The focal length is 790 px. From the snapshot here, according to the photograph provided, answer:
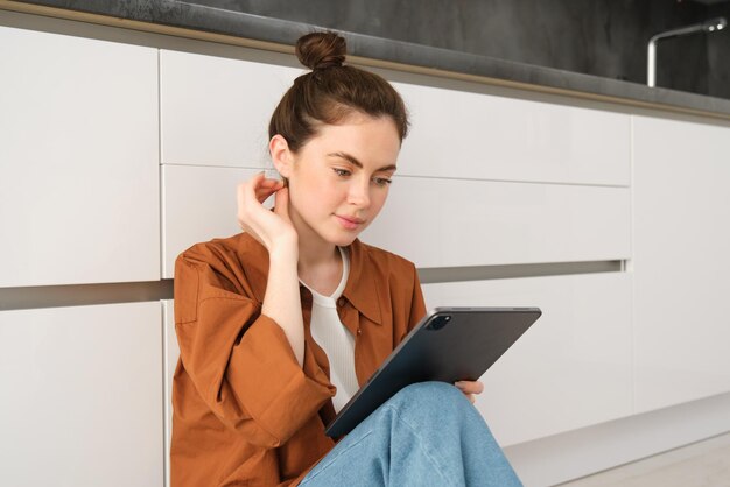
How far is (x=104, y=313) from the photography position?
4.09 ft

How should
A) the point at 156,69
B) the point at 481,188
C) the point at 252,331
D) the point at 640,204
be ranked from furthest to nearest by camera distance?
the point at 640,204 → the point at 481,188 → the point at 156,69 → the point at 252,331

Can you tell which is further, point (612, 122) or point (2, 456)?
point (612, 122)

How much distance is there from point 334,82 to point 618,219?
109cm

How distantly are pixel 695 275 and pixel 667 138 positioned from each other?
0.40m

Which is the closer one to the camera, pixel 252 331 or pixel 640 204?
pixel 252 331

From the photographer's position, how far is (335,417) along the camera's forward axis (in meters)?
1.14

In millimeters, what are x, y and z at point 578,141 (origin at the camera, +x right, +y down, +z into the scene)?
(525, -250, 1935)

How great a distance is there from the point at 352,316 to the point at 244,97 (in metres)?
0.44

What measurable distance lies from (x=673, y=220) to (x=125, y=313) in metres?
1.53

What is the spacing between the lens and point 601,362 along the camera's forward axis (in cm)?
198

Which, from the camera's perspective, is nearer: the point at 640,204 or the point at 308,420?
the point at 308,420

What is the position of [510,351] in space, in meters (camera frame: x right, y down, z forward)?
(0.33, 0.25, 1.80)

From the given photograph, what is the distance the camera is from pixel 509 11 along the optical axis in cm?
260

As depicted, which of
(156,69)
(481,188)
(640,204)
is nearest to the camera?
(156,69)

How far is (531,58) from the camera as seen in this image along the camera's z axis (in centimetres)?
266

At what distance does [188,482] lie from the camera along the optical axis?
3.76 ft

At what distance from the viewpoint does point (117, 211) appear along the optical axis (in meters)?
1.25

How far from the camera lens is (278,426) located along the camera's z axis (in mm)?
1008

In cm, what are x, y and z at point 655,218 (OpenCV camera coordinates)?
(78, -7, 211)

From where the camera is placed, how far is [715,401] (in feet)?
7.83

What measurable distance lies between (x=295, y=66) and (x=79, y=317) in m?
0.60

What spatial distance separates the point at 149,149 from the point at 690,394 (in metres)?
1.67
